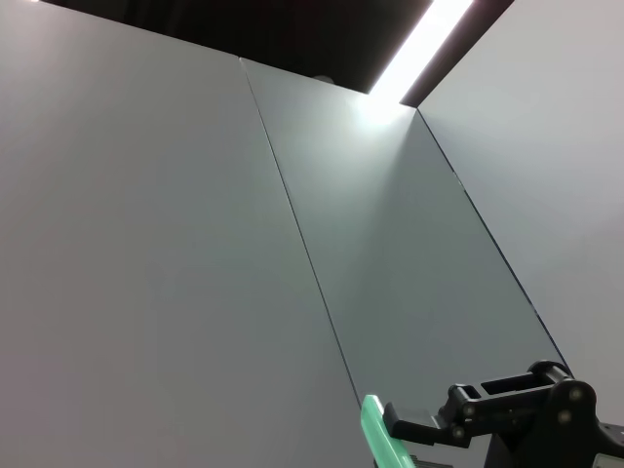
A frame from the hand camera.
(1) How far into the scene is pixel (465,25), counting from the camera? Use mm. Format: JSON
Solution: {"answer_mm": 2248}
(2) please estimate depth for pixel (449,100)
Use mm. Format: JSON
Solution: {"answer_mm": 1140}
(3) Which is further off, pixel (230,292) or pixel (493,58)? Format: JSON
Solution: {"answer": "pixel (493,58)"}
